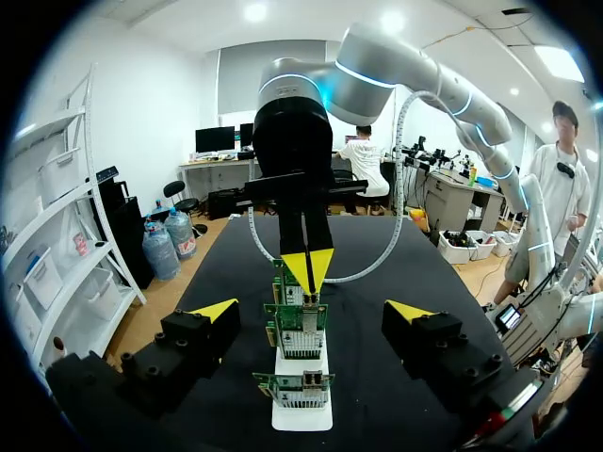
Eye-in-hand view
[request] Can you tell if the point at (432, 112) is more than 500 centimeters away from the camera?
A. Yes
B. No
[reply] B
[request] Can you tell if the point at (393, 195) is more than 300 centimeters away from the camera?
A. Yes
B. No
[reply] B
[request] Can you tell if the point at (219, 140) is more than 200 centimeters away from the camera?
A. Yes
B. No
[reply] A
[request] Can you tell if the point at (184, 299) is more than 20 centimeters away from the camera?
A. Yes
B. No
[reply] A
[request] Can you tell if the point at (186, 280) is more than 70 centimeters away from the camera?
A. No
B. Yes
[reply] B
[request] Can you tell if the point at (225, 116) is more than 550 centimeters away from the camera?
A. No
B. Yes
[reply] A
